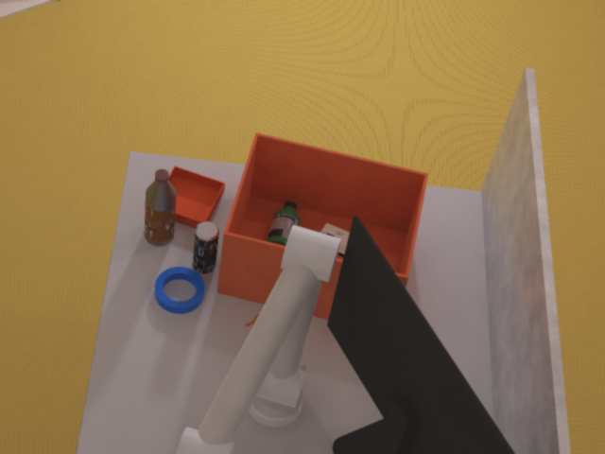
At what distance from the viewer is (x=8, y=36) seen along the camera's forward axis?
13.461 feet

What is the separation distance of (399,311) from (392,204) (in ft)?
2.136

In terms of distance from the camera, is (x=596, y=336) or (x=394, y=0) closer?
(x=596, y=336)

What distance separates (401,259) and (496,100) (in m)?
1.449

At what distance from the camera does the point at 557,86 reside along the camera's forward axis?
168.05 inches

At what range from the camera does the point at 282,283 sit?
7.762 feet

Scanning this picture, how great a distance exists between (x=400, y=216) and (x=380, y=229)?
0.224ft

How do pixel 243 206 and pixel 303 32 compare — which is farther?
pixel 303 32

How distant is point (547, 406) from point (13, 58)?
2425 mm

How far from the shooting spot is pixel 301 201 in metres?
2.942

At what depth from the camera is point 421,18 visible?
439.8 centimetres

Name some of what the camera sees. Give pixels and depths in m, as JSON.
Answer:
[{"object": "tray", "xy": [195, 196], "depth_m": 2.943}]

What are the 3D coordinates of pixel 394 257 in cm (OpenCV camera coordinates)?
(21.6, 7.2, 290.2)

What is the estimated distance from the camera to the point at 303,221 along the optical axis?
2935 millimetres

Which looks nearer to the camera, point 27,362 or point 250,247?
point 250,247

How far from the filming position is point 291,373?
2508 millimetres

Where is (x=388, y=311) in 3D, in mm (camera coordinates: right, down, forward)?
(159, 158, 2310)

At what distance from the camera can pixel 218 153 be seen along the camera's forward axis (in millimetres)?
3900
